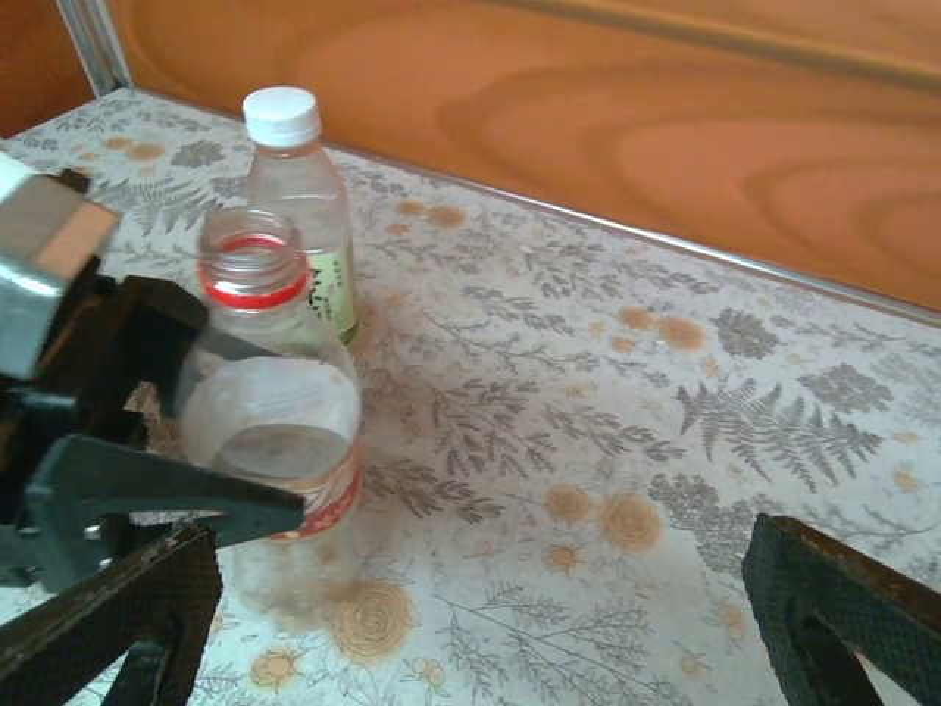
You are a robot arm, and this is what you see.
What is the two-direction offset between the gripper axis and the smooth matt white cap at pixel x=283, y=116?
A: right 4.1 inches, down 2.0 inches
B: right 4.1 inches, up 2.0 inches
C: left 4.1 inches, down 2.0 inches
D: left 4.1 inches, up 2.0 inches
D
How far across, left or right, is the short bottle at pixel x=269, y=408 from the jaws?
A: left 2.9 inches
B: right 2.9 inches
A
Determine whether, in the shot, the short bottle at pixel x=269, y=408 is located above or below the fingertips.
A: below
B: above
B
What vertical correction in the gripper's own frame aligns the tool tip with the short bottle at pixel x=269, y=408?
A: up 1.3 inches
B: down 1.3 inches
B
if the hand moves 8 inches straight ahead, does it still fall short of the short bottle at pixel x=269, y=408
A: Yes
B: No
B
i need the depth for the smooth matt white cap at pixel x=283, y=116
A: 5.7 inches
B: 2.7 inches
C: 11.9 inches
C
